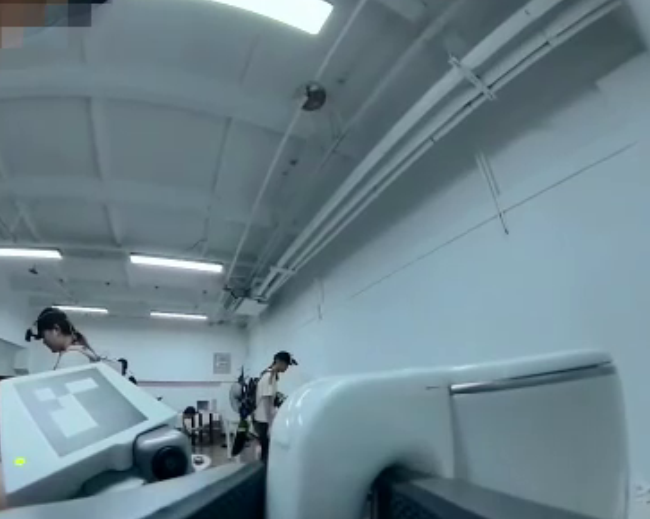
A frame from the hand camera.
Depth of the handle at (316, 471) from the viewer?
6 centimeters
Depth of the spot at pixel (230, 190) from the viewer?
310 centimeters
Depth of the spot at pixel (394, 428) from the viewer?
7 centimeters
Depth of the spot at pixel (111, 342) from the viewer?
419 centimeters
